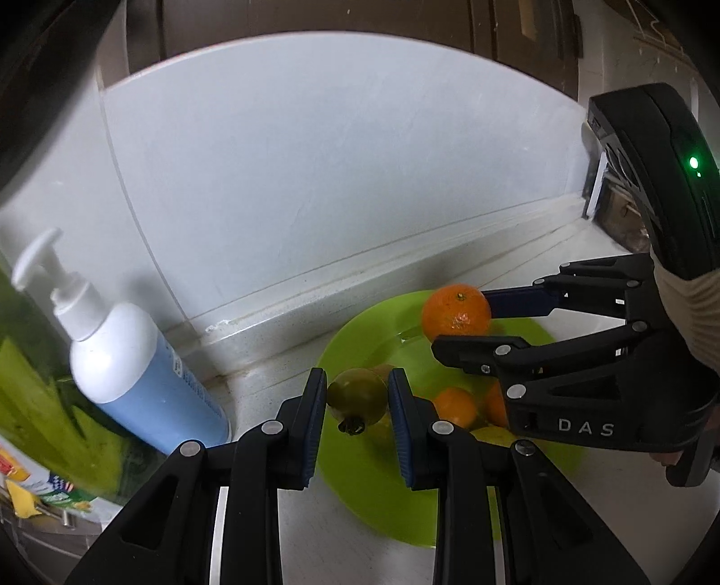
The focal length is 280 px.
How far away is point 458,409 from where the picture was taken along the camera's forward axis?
160mm

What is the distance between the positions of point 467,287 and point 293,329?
0.483 feet

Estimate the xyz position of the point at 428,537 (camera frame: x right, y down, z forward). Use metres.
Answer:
(0.041, 0.131, 0.111)

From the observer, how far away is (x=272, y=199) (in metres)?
0.172

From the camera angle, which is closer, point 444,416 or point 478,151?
point 444,416

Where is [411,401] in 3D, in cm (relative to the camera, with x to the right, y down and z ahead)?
(1.9, 3.3, 9.0)

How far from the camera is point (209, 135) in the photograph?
12.4 centimetres

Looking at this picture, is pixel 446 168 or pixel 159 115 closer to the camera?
pixel 159 115

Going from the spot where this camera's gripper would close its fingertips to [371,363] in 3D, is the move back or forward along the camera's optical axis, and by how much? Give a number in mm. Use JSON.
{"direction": "forward", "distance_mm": 85}

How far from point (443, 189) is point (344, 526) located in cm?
28.8

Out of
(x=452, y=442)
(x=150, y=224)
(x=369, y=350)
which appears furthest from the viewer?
(x=369, y=350)

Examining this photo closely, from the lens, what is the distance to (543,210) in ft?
1.122

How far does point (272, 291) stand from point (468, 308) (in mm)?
150

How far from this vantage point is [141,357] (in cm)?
9.8

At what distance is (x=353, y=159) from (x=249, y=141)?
0.252 ft

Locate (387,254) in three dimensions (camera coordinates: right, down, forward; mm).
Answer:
(29, -48, 251)

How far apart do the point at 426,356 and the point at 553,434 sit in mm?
160

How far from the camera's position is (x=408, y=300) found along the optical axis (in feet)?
0.826

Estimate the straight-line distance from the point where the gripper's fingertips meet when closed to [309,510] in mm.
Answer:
104

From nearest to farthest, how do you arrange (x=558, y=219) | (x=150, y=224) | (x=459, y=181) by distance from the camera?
(x=150, y=224), (x=459, y=181), (x=558, y=219)

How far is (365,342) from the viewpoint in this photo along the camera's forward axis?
22.4 centimetres

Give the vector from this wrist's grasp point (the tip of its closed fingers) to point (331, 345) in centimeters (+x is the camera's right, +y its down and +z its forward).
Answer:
(-1.9, -0.4, 8.7)

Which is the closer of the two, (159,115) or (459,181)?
(159,115)

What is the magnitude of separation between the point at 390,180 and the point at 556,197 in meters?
0.367

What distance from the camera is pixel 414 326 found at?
0.239 meters

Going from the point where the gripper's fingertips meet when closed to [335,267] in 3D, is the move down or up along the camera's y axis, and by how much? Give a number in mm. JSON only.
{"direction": "up", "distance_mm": 68}

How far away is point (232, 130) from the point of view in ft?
0.425
